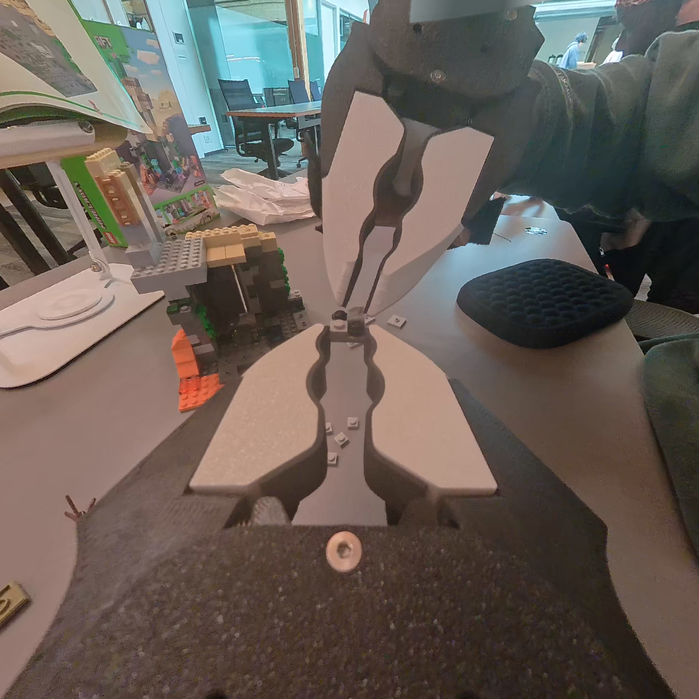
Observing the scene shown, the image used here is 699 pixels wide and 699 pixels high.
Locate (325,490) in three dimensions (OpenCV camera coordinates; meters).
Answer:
(-0.016, 0.092, 0.191)

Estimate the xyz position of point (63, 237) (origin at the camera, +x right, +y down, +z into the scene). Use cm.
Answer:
(-227.3, -89.0, 233.1)

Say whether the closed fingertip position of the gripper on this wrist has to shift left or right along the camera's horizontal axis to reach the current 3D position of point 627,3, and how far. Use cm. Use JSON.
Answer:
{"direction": "right", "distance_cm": 78.9}

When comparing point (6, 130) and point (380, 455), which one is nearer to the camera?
point (380, 455)

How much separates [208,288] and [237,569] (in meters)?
0.294

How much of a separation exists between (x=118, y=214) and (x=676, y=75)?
0.408m

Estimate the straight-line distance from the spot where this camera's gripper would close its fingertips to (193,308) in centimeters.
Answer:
15.7

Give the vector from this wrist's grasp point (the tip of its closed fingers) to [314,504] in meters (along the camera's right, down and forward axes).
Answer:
(-0.020, 0.107, 0.041)

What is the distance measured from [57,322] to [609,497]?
519 millimetres

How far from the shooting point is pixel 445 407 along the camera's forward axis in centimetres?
8.4

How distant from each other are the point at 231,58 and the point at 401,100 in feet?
22.110

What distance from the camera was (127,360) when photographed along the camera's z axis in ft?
0.947

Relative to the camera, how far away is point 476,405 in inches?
3.34

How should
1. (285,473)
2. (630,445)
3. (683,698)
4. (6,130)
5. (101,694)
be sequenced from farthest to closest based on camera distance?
1. (6,130)
2. (630,445)
3. (683,698)
4. (285,473)
5. (101,694)

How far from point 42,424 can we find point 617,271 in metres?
1.305

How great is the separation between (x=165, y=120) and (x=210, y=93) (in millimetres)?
6310

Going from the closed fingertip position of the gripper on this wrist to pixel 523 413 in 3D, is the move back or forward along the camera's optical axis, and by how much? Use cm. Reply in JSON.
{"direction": "forward", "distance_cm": 8.8}

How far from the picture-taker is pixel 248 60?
4757 mm

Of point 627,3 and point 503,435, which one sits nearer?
point 503,435

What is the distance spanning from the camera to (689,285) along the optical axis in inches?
31.51

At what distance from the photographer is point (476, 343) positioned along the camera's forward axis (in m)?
0.296

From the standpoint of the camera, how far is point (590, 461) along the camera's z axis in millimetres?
202

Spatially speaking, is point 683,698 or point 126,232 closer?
point 683,698

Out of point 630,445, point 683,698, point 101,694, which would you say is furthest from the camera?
point 630,445

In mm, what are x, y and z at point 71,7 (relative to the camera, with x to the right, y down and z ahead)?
(-303, -374, 320)

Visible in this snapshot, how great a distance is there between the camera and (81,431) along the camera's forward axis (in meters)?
0.227

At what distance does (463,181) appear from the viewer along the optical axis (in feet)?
0.418
